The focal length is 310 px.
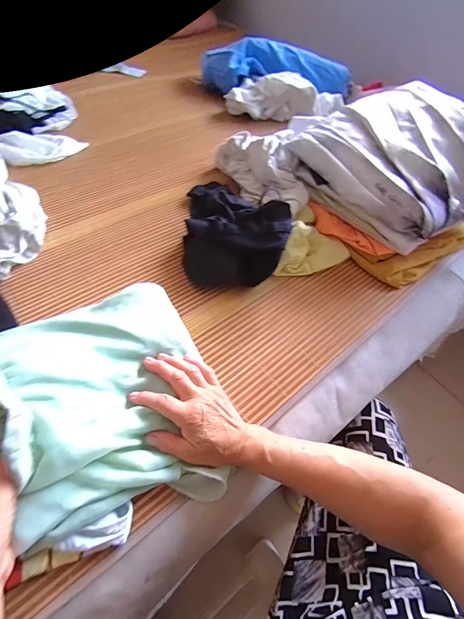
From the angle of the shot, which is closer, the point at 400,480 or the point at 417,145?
the point at 400,480

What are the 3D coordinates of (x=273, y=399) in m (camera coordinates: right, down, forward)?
(0.056, 0.121, 0.412)

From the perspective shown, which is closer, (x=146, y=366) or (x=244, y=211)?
(x=146, y=366)

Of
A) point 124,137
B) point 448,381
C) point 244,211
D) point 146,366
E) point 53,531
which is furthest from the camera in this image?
point 448,381

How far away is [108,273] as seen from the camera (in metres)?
0.521

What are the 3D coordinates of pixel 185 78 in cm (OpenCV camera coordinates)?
(-16.6, -82.0, 108.8)

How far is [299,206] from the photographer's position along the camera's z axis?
1.873 feet

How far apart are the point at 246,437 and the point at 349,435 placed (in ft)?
0.695

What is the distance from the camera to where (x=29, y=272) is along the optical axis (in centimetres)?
49.0

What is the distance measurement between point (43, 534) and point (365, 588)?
1.161 feet

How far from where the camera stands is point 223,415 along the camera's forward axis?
356mm

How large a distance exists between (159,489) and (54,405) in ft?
0.475

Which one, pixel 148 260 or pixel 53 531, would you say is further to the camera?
pixel 148 260

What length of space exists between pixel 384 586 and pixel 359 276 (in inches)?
16.66

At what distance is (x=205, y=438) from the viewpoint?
1.086ft

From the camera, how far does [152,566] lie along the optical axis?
1.042 ft

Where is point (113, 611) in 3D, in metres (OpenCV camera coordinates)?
(-0.118, 0.300, 0.304)

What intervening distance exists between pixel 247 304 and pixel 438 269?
37.9 cm

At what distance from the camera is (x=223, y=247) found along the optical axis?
49.3 centimetres

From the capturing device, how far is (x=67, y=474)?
286 mm

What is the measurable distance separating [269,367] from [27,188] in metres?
0.590

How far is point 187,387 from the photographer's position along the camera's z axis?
357 millimetres

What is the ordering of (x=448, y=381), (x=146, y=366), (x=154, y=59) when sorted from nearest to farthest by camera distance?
(x=146, y=366) → (x=448, y=381) → (x=154, y=59)
